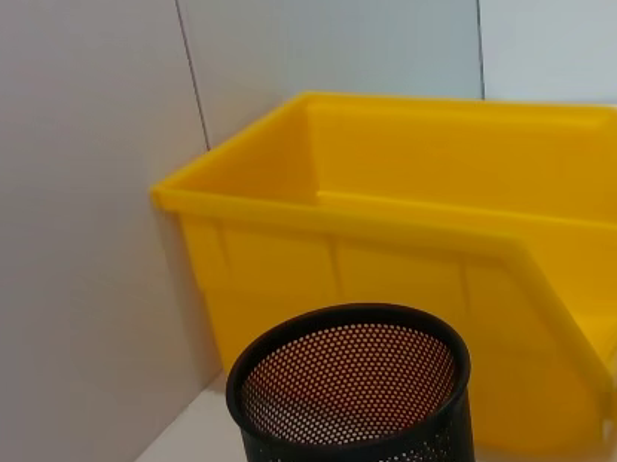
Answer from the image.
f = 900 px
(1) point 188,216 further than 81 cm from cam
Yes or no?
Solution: no
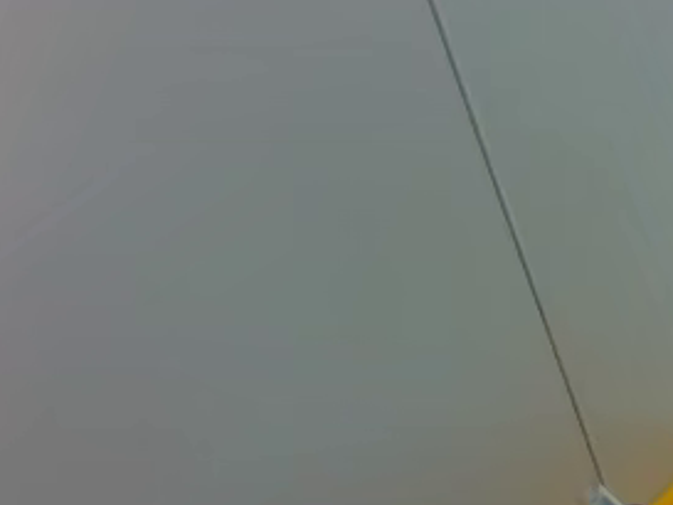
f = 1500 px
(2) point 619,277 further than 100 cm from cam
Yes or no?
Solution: no
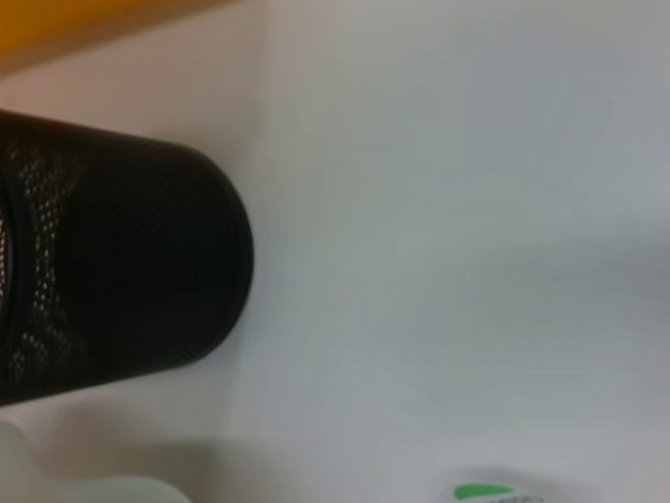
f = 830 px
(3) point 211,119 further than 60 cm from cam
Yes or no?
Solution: no
